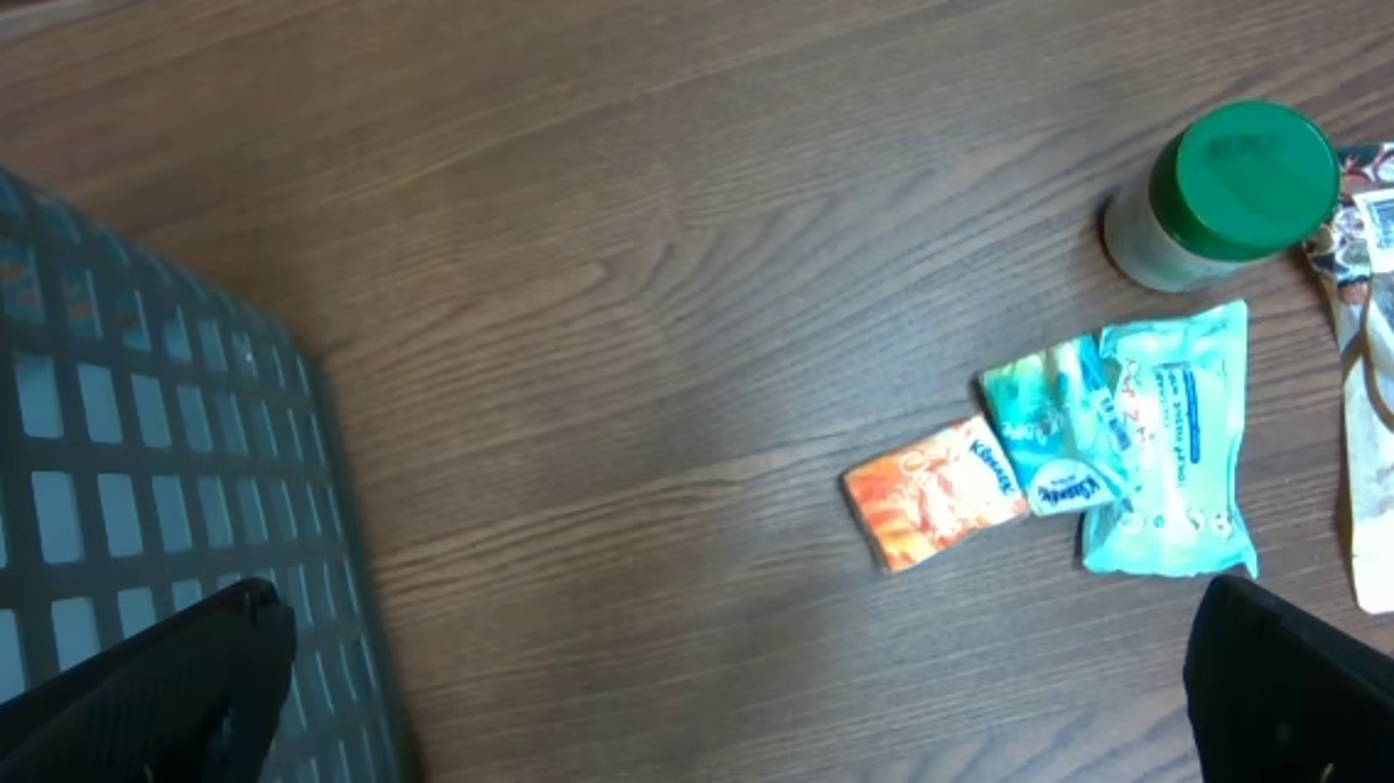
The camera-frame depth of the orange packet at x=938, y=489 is 37.4 centimetres.
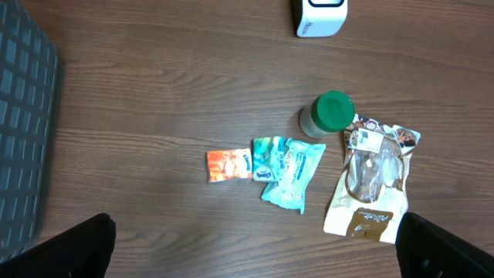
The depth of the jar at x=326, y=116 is 39.7 centimetres.
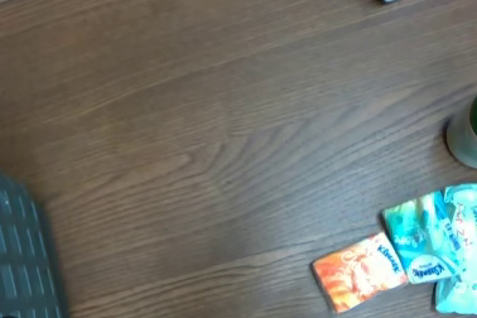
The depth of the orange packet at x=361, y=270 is 37.4 centimetres.
